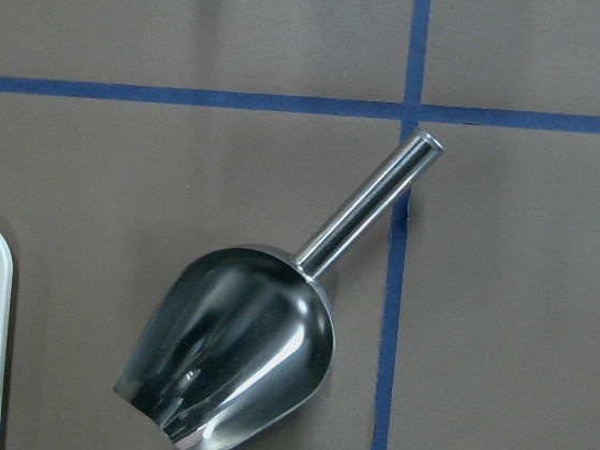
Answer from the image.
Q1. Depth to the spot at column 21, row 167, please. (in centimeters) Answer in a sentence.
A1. The camera is separated from the spot at column 21, row 167 by 32.4 centimeters.

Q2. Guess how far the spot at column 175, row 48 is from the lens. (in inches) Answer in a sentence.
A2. Seen from the camera, the spot at column 175, row 48 lies at a depth of 12.3 inches.

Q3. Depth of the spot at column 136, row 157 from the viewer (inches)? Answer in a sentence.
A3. The distance between the lens and the spot at column 136, row 157 is 12.5 inches.

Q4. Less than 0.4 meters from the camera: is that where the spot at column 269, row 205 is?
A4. Yes

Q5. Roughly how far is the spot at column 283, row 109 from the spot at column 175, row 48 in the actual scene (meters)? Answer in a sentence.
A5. Measured point to point, the spot at column 283, row 109 and the spot at column 175, row 48 are 0.078 meters apart.

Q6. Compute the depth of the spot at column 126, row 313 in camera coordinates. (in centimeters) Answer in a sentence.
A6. The depth of the spot at column 126, row 313 is 32.4 centimeters.

